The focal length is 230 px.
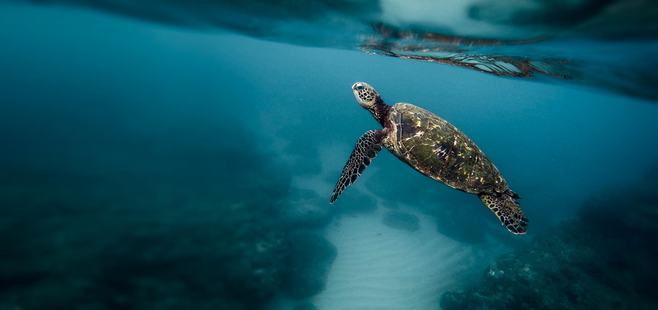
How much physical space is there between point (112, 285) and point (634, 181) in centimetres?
3612

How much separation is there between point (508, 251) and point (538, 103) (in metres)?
53.8

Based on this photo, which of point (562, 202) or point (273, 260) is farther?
point (562, 202)

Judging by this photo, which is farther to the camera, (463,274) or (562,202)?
(562,202)

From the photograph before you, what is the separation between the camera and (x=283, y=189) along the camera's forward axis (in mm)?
12359

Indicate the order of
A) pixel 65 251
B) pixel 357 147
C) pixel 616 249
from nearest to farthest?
pixel 357 147
pixel 65 251
pixel 616 249

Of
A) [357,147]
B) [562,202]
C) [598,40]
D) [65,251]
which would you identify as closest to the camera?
[357,147]

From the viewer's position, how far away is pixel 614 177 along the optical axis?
2689cm

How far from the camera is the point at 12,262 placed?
7.01 meters

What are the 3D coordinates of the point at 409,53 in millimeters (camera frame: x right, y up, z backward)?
(3980, 5018, -11211)

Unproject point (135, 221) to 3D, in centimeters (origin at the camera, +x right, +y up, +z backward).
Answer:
(-772, -267, -907)

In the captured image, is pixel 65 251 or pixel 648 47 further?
pixel 65 251

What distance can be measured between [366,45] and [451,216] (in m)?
9.97

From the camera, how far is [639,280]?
8562 millimetres

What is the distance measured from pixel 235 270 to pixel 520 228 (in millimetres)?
7627

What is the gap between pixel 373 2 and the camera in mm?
6133

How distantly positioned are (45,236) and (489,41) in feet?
55.1

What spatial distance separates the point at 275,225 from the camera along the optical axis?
9.39 m

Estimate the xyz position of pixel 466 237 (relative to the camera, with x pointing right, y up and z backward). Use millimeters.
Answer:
(6568, -3968, -10914)

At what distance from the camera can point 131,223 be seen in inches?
352

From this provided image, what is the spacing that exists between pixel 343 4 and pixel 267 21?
394cm

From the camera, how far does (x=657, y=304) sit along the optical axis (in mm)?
7668

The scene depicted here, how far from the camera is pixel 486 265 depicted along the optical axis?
31.0 ft
